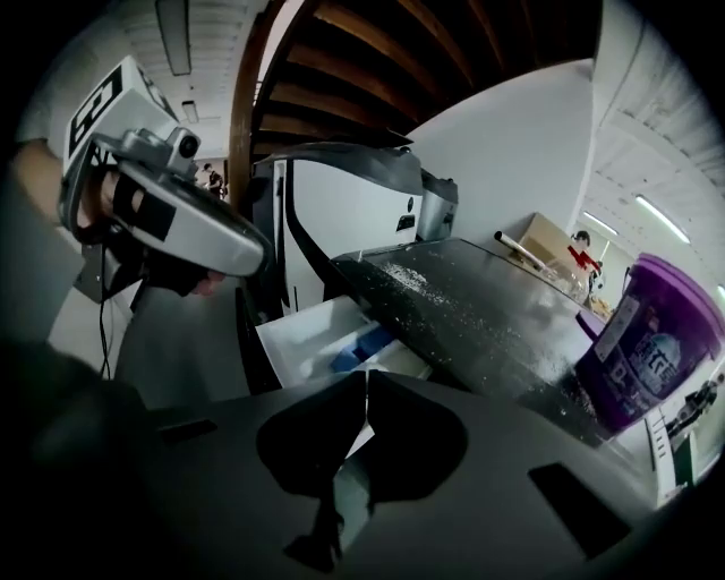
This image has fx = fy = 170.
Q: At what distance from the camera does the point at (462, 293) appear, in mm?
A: around 223 mm
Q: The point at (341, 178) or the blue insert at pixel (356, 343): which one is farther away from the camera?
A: the point at (341, 178)
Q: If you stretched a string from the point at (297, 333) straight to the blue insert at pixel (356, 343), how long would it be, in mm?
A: around 78 mm
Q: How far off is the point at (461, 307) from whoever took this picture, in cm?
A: around 19.2 cm
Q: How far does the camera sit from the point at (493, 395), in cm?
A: around 11.0 cm
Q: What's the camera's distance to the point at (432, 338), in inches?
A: around 5.7 in
